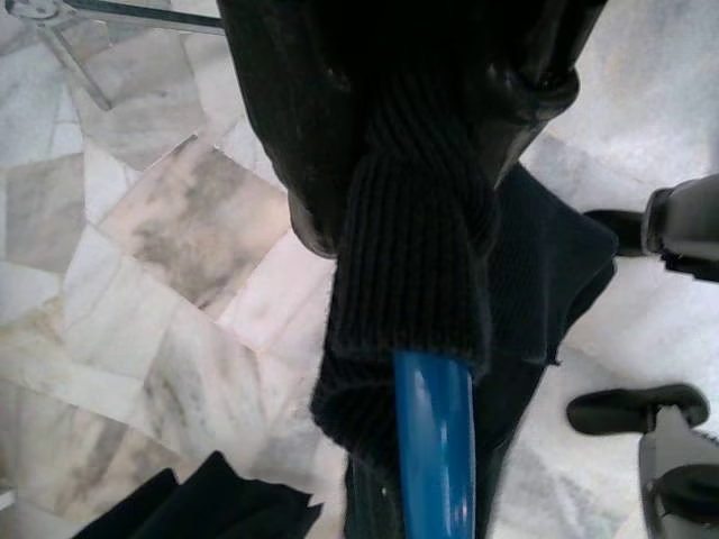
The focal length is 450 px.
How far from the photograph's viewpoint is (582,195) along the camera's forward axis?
0.711 meters

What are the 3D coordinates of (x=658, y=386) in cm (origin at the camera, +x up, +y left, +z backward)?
(-16.7, -45.6, -68.1)

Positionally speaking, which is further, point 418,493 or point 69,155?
point 69,155

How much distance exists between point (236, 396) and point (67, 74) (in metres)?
0.818

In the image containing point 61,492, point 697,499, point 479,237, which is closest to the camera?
point 479,237

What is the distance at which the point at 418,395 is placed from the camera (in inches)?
2.38

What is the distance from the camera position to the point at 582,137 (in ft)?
2.320

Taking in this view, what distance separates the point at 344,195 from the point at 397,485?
0.044m

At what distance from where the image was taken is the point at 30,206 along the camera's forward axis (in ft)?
3.529

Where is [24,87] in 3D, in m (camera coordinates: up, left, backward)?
(0.447, 0.788, -1.048)

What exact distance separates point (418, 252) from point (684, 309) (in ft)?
2.556

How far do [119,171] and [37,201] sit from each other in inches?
10.17

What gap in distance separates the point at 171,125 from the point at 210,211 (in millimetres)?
205

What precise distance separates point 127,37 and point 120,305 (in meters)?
0.584

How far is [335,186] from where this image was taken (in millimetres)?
66

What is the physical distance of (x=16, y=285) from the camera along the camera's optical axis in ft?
3.650

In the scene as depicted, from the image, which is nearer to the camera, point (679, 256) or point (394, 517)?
point (394, 517)

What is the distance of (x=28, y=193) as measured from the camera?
1.074 m

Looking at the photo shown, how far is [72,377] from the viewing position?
1.084 meters

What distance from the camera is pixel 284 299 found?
89.3 centimetres

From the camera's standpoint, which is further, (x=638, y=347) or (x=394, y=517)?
(x=638, y=347)

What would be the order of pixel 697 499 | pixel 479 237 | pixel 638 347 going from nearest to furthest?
pixel 479 237 < pixel 697 499 < pixel 638 347

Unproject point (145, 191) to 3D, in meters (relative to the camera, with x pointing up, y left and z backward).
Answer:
(0.186, 0.466, -0.974)
